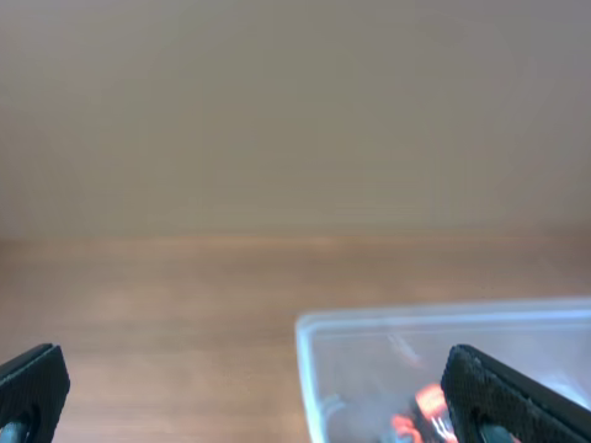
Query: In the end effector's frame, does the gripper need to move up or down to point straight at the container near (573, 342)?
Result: down
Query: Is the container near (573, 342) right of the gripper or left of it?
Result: right
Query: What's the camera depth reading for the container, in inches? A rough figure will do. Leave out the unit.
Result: 15
